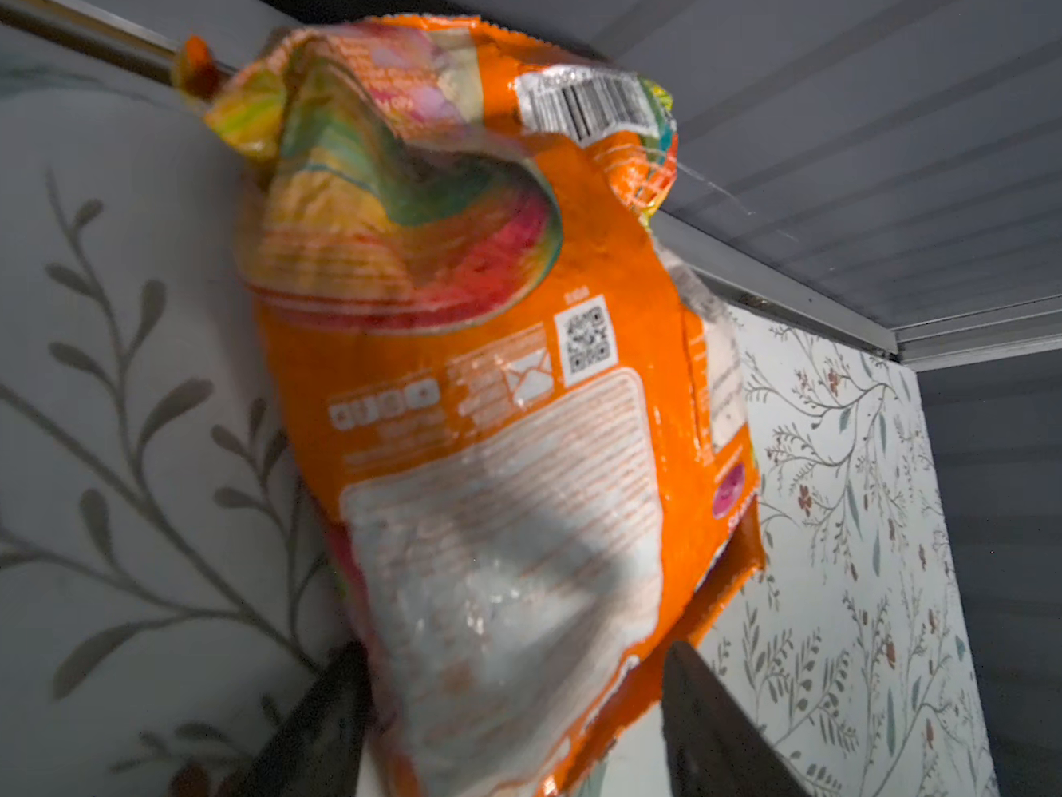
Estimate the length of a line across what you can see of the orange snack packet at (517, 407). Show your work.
True size ≈ 14.4 cm
Edge pixels: (402, 16), (615, 736)
Size in pixels = √((615 - 402)² + (736 - 16)²) = 751 px
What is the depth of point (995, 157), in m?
0.230
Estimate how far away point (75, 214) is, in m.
0.081
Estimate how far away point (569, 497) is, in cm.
8.9
